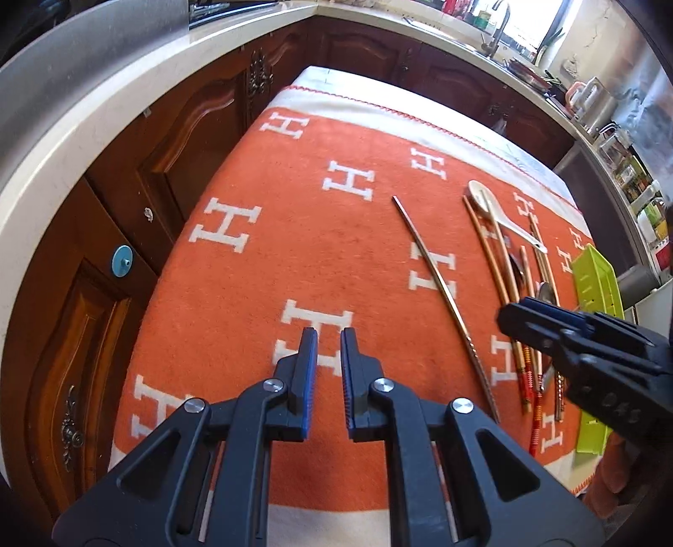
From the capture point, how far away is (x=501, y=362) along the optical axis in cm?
18.1

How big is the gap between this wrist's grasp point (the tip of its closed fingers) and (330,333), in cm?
4.2

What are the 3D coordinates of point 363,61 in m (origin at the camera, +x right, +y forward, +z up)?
(0.115, 0.670, 0.684)

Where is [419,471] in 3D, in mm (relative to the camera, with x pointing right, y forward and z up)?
(22, 44, -49)

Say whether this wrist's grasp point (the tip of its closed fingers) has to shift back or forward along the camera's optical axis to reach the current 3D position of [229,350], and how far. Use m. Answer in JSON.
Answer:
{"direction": "forward", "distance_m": 0.022}

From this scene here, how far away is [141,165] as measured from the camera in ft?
0.727

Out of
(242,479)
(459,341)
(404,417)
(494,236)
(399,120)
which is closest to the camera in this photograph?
(242,479)

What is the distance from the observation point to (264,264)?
0.607 feet

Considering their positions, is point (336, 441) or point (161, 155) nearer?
point (336, 441)

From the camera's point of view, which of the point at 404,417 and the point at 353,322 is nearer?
the point at 404,417

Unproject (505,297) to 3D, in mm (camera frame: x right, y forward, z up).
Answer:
(170, 207, -32)

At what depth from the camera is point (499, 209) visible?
260 mm

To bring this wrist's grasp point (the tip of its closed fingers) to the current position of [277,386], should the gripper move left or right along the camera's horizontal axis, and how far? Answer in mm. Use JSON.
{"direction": "left", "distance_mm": 17}

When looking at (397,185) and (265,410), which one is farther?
(397,185)

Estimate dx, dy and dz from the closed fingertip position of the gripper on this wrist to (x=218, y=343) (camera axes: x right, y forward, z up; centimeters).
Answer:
(-7.2, 2.2, -1.6)

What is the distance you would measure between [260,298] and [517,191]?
0.396m

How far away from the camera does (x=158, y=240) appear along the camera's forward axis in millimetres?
299

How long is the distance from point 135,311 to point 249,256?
22.1cm

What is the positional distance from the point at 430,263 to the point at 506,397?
14.4cm

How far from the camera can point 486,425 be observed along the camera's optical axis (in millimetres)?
54

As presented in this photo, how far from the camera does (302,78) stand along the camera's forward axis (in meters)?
0.351

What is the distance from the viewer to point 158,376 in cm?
13.2

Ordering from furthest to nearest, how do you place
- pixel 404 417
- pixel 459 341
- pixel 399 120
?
pixel 399 120, pixel 459 341, pixel 404 417

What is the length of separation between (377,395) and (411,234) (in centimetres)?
17.3

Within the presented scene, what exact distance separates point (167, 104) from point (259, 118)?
11.8cm

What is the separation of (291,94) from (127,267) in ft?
1.033

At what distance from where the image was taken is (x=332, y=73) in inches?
15.20
